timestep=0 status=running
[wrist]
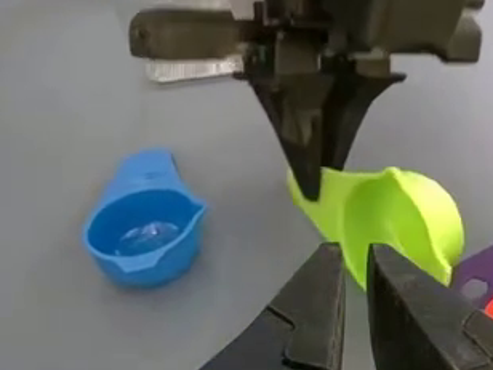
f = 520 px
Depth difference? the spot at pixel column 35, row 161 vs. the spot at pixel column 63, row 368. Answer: 13.2 cm, approximately.
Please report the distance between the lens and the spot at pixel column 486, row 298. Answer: The camera is 20.6 cm from the spot at pixel column 486, row 298.
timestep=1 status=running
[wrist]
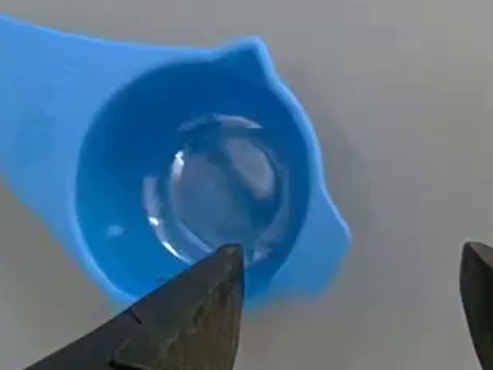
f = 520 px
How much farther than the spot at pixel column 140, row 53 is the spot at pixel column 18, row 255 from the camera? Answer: The spot at pixel column 18, row 255 sits 3.9 cm further back.
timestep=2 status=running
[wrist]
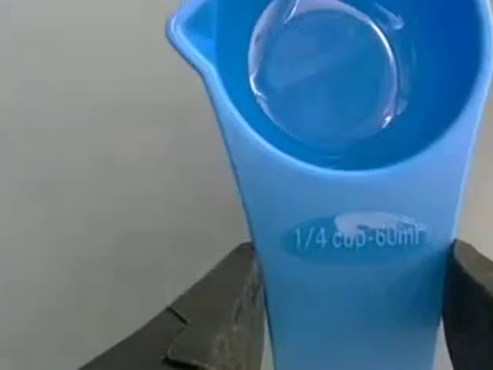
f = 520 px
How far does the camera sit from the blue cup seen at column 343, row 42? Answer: Somewhere near 10.1 cm.
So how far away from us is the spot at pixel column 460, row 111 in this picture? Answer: 8.6 cm, roughly.
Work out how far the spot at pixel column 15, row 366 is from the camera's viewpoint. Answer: 14.5 cm from the camera.
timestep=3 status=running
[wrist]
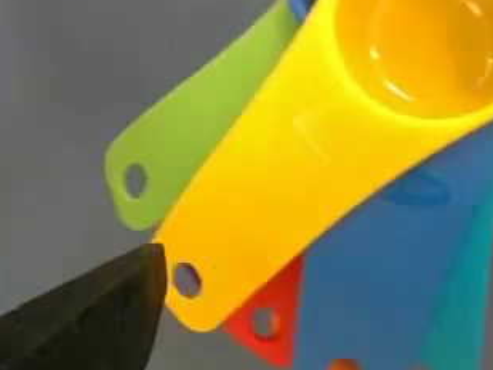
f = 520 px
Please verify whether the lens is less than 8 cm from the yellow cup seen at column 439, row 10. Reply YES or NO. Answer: NO
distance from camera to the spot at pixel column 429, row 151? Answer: It's about 11.9 cm away.
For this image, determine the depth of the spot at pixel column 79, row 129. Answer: Roughly 26.1 cm from the viewpoint.
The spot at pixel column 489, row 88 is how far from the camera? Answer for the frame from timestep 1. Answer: Looks like 13.5 cm.
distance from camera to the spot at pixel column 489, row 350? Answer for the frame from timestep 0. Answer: Around 6.1 cm.
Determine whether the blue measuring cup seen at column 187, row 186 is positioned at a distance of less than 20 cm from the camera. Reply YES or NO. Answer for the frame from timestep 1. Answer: YES
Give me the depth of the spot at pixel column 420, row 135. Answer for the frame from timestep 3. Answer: Its depth is about 12.0 cm.
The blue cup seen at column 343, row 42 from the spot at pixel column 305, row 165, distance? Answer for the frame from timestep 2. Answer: 2.9 cm
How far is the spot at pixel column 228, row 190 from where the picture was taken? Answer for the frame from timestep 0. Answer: Around 34.2 cm.
